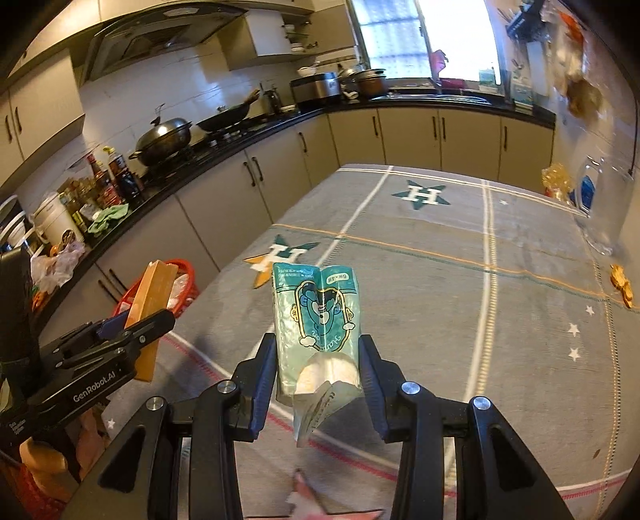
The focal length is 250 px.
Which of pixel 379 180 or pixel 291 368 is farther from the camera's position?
pixel 379 180

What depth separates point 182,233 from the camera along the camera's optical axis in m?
0.84

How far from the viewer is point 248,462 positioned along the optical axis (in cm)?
15.7

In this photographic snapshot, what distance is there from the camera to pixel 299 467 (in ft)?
0.49

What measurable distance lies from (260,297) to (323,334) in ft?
0.63

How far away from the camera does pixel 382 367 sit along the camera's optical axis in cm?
8.6

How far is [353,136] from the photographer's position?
1398mm

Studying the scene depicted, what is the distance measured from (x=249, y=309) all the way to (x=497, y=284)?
0.964 ft

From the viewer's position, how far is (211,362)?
23.8 cm

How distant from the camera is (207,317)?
287 mm

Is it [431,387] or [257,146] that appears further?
[257,146]

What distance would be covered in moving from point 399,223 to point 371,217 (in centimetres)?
4.8

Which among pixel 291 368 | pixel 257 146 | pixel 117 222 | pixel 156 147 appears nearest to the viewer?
pixel 291 368

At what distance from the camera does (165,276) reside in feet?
0.58

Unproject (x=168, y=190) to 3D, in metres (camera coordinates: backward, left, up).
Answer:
(-0.738, 0.535, 0.313)

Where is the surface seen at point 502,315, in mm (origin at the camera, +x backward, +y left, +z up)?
(-197, -193, -40)

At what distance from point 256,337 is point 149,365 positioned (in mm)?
121
